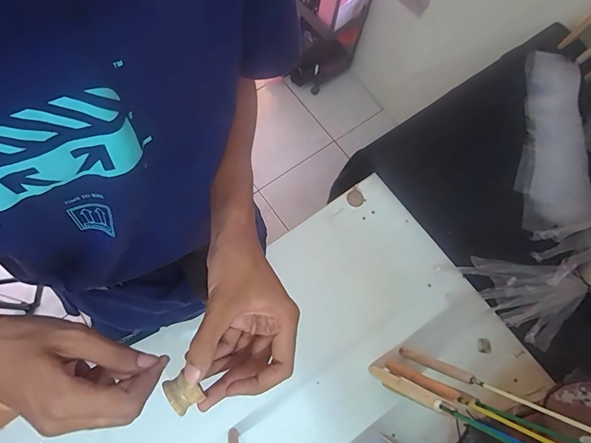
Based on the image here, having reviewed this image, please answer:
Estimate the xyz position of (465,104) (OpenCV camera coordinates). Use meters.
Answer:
(0.357, -0.247, 0.770)

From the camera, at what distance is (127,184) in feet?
0.901

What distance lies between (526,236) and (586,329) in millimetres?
186

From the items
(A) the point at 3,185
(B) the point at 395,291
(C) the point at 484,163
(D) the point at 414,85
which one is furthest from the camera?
(D) the point at 414,85

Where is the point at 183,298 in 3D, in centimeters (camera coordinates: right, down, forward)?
(-13.6, 9.3, 42.6)

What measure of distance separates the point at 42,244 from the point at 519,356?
2.403 feet

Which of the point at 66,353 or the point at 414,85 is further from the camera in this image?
the point at 414,85

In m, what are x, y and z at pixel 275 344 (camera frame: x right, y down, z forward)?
(-0.016, 0.097, 0.280)

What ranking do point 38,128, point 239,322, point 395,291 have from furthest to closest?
1. point 395,291
2. point 239,322
3. point 38,128

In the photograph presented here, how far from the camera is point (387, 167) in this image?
0.723 m

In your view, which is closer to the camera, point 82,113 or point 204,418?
point 82,113

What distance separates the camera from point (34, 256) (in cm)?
31.5

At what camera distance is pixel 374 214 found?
70.4 cm

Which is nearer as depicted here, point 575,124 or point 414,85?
point 575,124

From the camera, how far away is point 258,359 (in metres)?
0.300

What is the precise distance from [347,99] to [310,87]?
369 millimetres

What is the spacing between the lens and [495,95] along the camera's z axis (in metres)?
0.767

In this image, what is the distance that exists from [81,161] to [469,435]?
56.4 cm

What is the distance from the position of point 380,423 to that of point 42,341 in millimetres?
541

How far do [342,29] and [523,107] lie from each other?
756mm

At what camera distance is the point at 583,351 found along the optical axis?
24.85 inches

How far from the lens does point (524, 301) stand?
656 mm

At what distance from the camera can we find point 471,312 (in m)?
0.659
